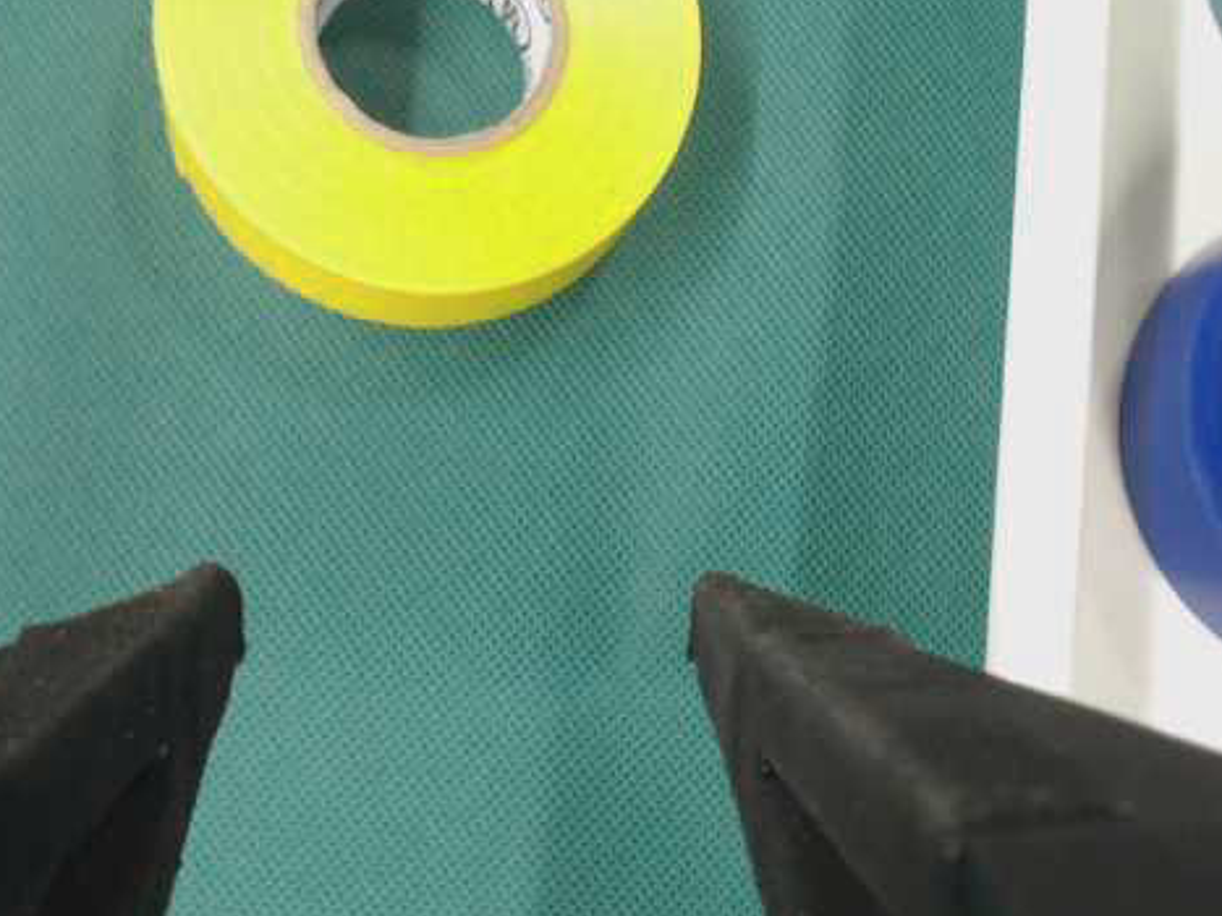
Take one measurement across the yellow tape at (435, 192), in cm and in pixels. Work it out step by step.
Real size ≈ 6.9 cm
Edges: (166, 115), (692, 115)
Size in pixels = 692 - 166 = 526 px
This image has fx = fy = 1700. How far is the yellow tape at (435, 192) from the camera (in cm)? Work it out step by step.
Distance from the camera = focal length * real size / size in pixels = 1700 * 6.9 / 526 = 22.3 cm
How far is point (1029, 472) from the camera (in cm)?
20.7
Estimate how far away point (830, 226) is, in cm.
25.2
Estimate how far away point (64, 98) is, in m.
0.24
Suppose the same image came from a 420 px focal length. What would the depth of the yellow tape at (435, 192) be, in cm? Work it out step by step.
Distance from the camera = focal length * real size / size in pixels = 420 * 6.9 / 526 = 5.5 cm
